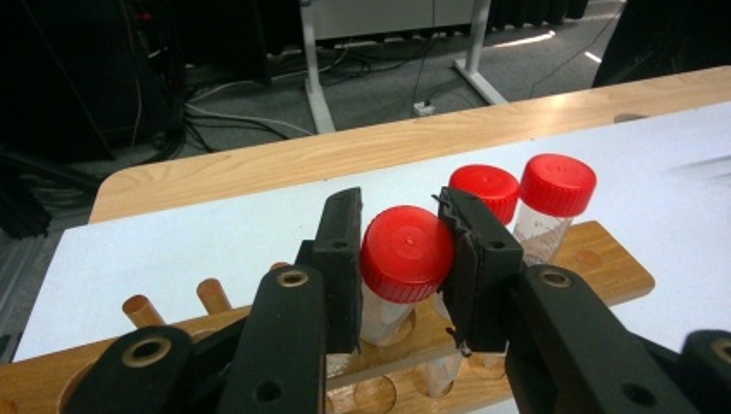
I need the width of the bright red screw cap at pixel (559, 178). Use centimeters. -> ~2.0 centimeters.
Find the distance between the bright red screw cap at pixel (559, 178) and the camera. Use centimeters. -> ~11.1 centimeters.
